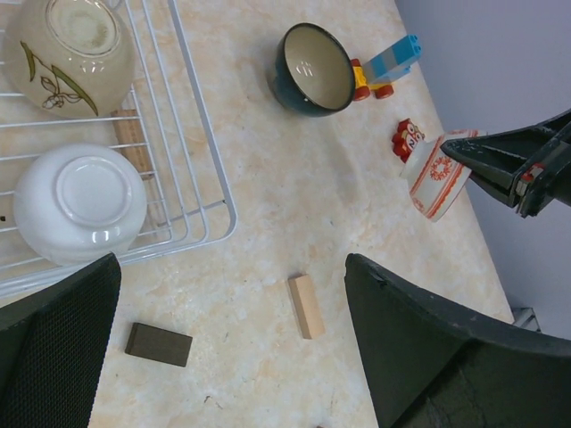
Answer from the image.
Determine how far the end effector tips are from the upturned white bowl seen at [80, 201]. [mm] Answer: Roughly 194 mm
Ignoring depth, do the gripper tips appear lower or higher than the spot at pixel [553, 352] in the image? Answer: Higher
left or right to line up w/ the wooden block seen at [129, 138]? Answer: Left
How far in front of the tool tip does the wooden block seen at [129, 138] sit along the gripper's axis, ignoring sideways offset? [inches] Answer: Roughly 9.3 in
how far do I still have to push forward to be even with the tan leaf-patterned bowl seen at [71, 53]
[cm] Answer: Roughly 21.9 cm
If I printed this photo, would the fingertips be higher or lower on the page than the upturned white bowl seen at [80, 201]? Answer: Lower
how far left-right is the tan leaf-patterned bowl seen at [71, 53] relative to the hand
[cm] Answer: 13.2 cm left
